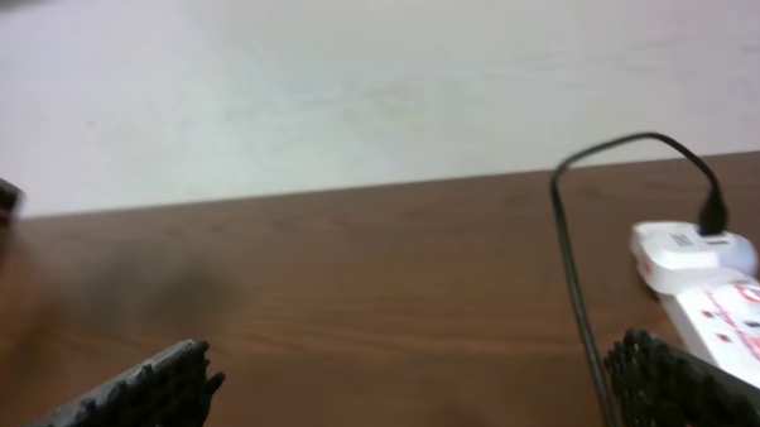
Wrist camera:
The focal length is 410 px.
Counting only the direction the gripper points, the white adapter is ahead of the jaw tips by 13.8cm.
From the hand's current position, the white adapter is to the right.
